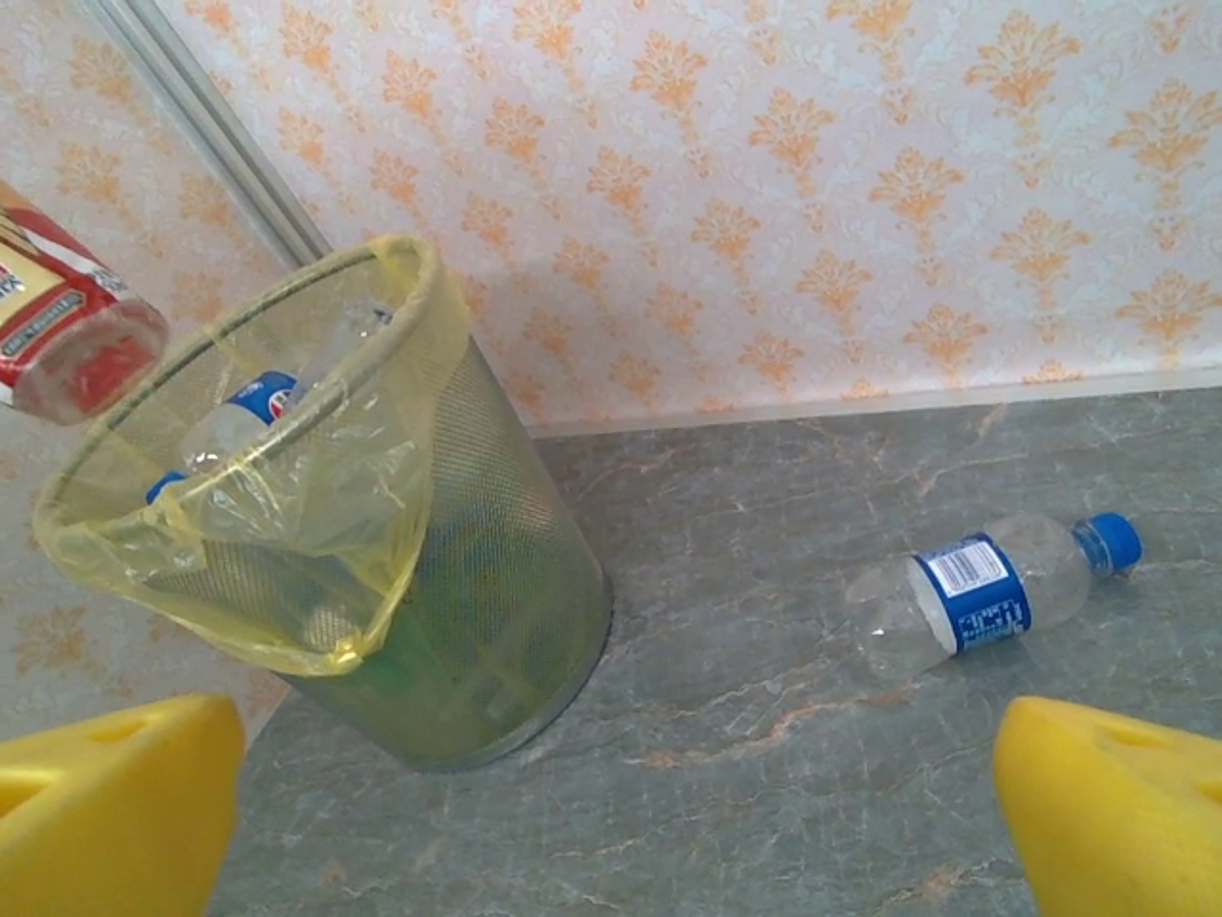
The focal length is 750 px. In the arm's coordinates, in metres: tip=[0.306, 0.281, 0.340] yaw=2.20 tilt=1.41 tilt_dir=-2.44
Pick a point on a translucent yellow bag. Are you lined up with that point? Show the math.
Translucent yellow bag: pixel (403, 570)
Spot straight below the gripper: below the image
Gap right in the image ≈ -0.185 m
Gap up in the image ≈ 0.222 m
Image right, in the arm's axes = (cos(yaw), sin(yaw)) = (cos(2.20), sin(2.20)) = (-0.589, 0.808)
Image up, in the arm's axes = (-sin(yaw), cos(yaw)) = (-0.808, -0.589)
Move = gap right · image right + gap up · image up = -0.185 · (-0.589, 0.808) + 0.222 · (-0.808, -0.589) = (-0.070, -0.280) m
Target = tip + move = (0.306, 0.281) + (-0.070, -0.280) = (0.236, 0.001) m
Distance to move = √((-0.070)² + (-0.280)²) = 0.289 m
Lined up (within 0.02 m)? 0.289 ≥ 0.02, so no
